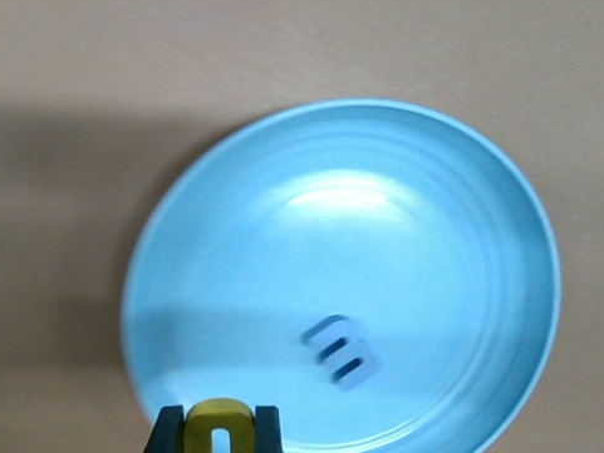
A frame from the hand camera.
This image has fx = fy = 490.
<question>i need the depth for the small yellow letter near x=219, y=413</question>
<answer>0.146 m.</answer>
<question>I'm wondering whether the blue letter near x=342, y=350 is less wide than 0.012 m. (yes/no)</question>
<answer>No.</answer>
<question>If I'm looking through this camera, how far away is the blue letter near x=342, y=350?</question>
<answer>About 0.235 m from the camera.</answer>
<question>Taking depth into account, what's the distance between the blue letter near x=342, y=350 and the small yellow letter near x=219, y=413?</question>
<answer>0.104 m</answer>
